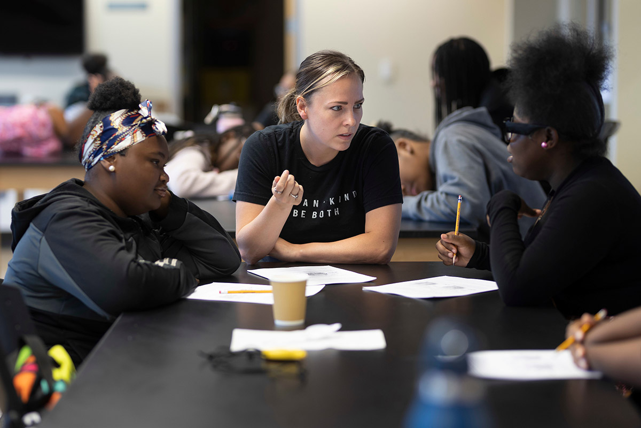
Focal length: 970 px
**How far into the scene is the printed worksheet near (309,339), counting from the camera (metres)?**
1.777

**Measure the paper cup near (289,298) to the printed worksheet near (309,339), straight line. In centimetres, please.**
10.9

